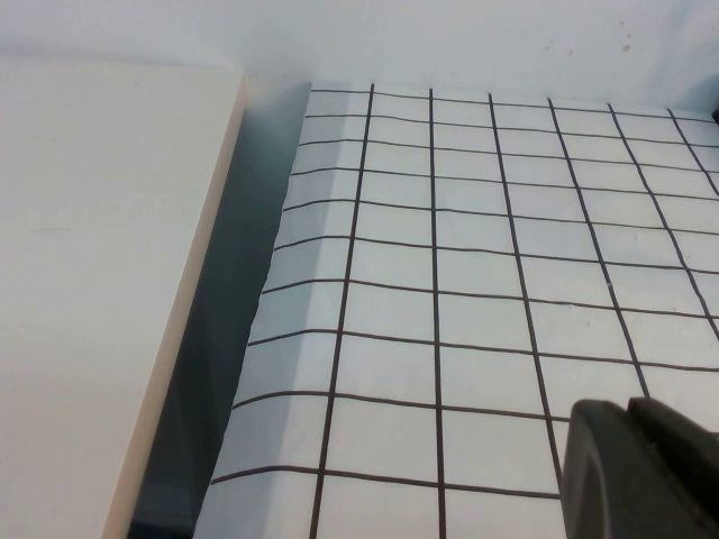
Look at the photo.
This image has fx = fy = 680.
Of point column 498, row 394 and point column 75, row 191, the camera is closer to point column 498, row 394.
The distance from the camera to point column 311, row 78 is 606 millimetres.
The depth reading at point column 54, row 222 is 418 millimetres.
